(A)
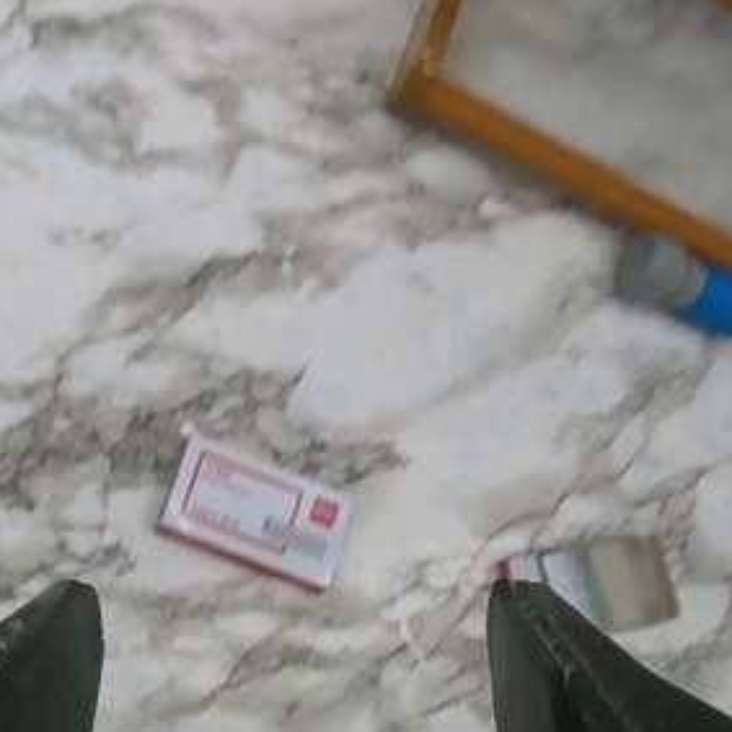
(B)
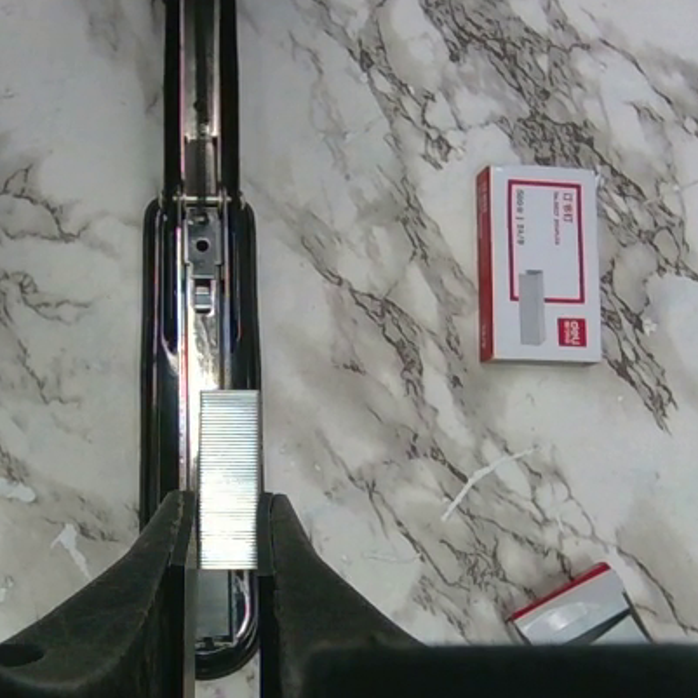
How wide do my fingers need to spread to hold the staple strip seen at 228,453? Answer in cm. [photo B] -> It measures about 1.2 cm.
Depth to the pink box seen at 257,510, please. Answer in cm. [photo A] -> 42.5 cm, roughly.
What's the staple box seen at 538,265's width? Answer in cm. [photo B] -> Approximately 4.1 cm.
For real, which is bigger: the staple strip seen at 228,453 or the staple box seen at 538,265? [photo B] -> I think the staple box.
